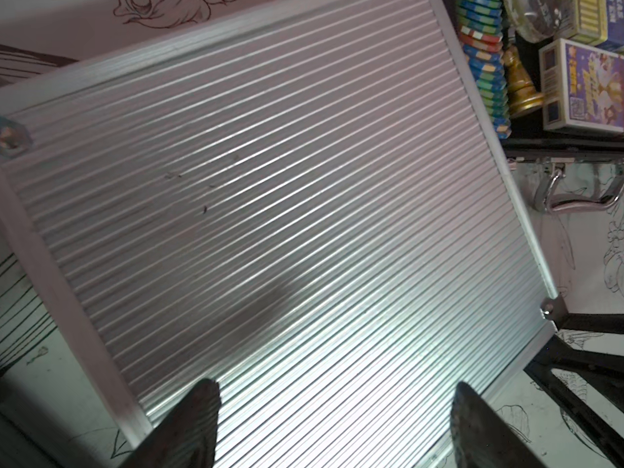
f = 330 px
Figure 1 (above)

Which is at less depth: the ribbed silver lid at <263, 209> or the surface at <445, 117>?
The ribbed silver lid at <263, 209>
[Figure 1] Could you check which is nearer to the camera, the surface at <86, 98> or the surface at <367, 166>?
The surface at <86, 98>
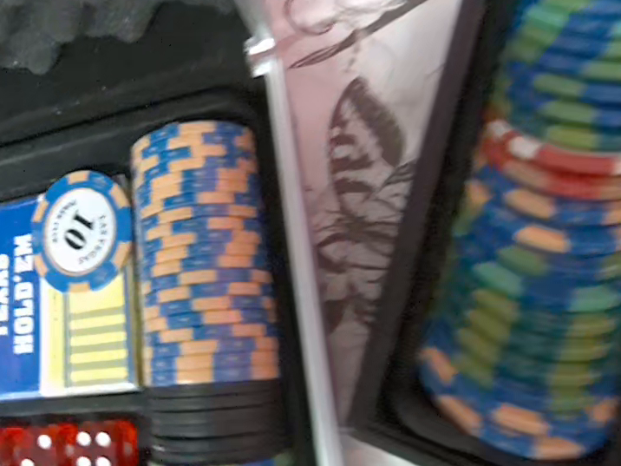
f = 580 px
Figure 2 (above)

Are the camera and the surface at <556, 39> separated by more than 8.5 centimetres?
Yes
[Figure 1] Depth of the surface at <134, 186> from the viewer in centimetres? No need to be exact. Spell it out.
Twelve centimetres
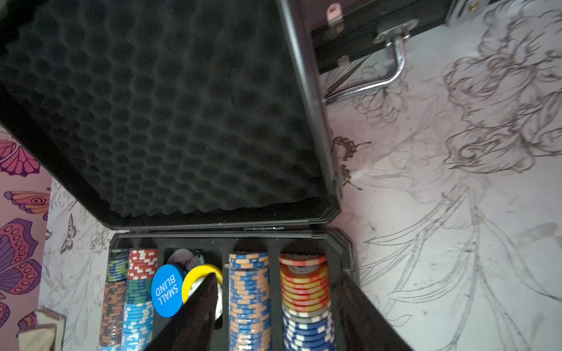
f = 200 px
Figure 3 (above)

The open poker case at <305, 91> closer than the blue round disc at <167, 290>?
Yes
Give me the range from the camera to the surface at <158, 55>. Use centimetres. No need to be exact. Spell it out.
Fifteen centimetres
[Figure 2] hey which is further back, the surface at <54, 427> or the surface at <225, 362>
The surface at <54, 427>
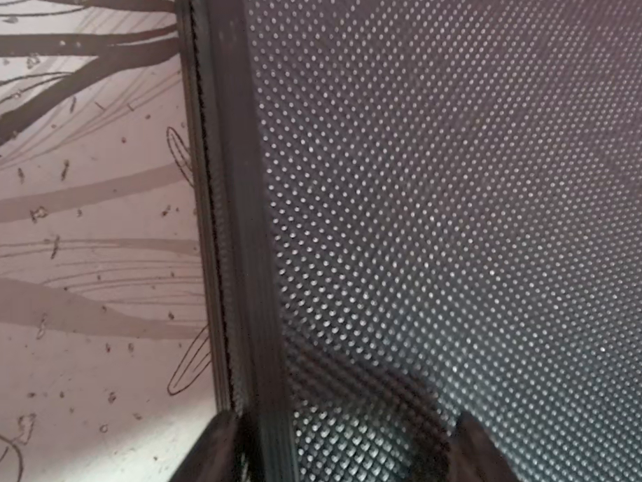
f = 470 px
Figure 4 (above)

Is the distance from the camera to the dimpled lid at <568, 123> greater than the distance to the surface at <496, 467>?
Yes
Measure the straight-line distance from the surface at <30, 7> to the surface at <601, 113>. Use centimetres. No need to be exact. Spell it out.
Sixteen centimetres
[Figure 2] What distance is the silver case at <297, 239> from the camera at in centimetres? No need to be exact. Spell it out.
Seventeen centimetres
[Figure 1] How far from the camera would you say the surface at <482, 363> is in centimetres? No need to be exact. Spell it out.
Seventeen centimetres
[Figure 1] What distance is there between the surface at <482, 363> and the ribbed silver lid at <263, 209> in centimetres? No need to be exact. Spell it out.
Thirteen centimetres
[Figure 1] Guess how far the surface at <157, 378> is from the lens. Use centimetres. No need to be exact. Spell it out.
Twelve centimetres
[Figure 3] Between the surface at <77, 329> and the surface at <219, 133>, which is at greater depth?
The surface at <77, 329>
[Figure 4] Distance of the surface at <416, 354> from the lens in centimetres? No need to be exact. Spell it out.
Ten centimetres
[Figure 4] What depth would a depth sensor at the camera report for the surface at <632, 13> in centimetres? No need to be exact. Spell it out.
Thirteen centimetres
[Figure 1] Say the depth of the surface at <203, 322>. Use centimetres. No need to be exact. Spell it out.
Thirteen centimetres
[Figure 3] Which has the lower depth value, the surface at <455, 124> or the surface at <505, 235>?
The surface at <505, 235>
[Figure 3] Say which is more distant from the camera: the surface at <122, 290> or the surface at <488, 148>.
The surface at <122, 290>
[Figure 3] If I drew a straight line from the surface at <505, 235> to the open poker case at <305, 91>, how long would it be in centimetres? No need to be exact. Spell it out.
Eighteen centimetres
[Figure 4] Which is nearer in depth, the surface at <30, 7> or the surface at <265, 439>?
The surface at <265, 439>
